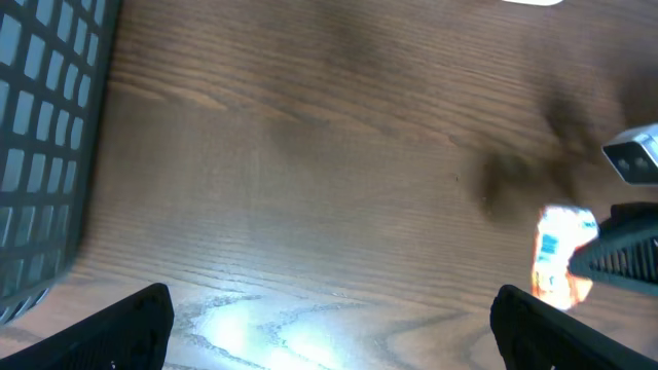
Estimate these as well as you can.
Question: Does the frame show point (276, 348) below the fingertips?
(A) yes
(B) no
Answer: A

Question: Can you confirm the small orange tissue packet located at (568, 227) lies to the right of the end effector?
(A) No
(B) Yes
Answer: B

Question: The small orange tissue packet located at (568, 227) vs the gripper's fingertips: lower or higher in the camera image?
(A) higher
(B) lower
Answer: A

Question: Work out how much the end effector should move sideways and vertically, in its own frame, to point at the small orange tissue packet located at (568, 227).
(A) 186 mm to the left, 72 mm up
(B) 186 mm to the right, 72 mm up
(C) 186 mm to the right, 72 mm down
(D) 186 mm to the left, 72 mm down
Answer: C

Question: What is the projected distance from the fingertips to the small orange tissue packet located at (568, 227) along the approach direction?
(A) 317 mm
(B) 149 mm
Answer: B

